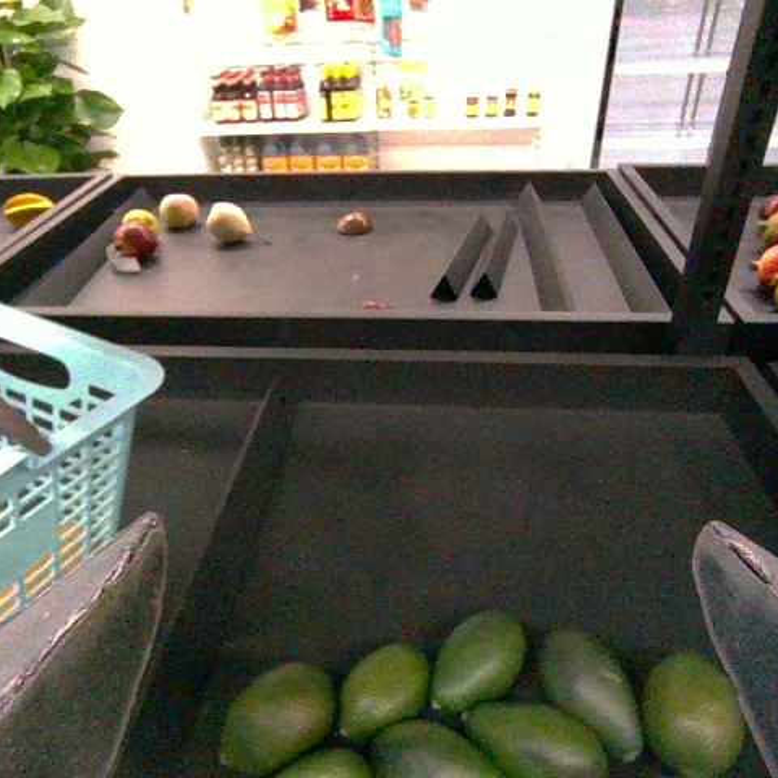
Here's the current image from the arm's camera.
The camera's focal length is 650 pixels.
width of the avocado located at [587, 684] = 5.3 centimetres.
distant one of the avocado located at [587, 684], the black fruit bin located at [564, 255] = The black fruit bin.
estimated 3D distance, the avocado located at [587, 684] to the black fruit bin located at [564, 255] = 92.0 centimetres.
